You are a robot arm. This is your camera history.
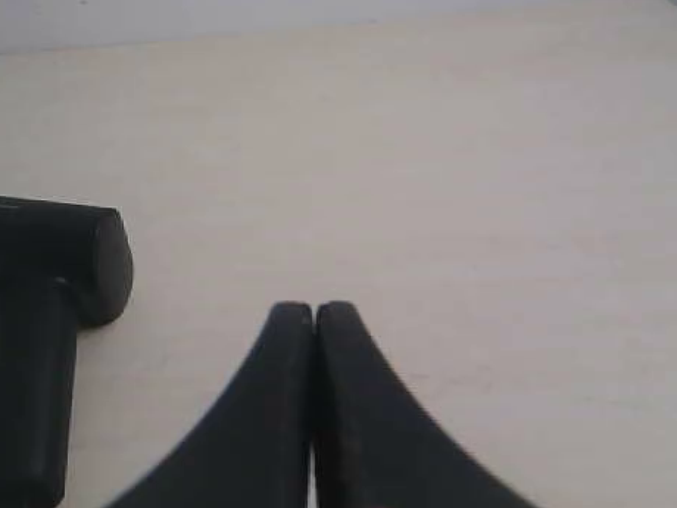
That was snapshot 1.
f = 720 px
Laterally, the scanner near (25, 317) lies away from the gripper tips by 12.6 centimetres to the left.
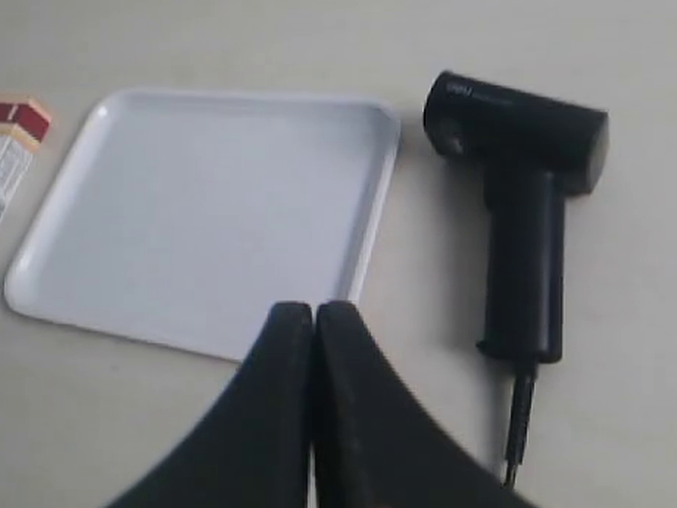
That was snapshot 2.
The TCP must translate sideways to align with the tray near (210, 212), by 6.6 centimetres to the left.
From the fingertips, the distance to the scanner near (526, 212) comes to 28.5 centimetres.
